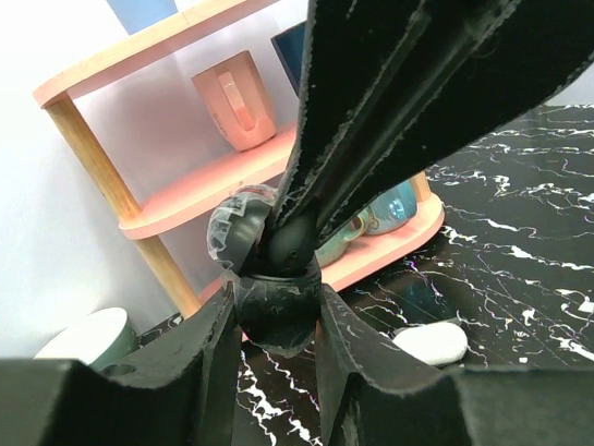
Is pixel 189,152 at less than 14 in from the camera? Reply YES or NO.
NO.

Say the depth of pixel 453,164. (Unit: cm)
Approximately 74.3 cm.

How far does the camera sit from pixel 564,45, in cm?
Approximately 7.4 cm.

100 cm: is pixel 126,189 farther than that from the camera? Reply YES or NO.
NO.

